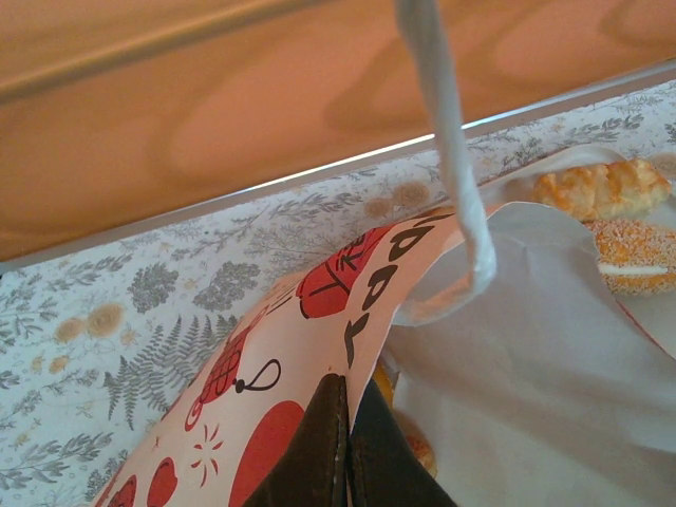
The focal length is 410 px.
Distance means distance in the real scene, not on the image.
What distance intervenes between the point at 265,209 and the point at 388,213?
144 millimetres

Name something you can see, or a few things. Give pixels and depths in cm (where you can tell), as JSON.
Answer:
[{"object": "golden-brown flaky pastry", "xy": [602, 188], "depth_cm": 35.9}, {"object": "thin white cord handle", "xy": [454, 158]}, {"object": "sugared roll", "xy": [639, 254], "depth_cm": 31.2}]

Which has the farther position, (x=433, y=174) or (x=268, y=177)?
(x=268, y=177)

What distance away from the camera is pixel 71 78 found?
0.39 m

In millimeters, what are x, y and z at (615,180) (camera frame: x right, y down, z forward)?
(245, -64, 361)

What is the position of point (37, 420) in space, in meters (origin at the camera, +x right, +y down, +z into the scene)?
(-0.283, 0.158, 0.382)

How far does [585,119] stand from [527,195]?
0.496 ft

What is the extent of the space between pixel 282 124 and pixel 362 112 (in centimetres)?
9.6

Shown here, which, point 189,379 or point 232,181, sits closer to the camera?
point 189,379

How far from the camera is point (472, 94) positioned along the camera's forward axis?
502 millimetres

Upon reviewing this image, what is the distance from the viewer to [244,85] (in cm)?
43.5

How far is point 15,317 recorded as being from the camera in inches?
18.13

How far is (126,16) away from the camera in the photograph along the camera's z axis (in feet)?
1.19

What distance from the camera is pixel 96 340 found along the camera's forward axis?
42.3cm

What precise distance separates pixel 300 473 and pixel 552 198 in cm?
37.5

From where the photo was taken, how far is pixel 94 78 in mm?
397

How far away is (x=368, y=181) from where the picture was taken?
0.48 meters

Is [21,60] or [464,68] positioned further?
[464,68]
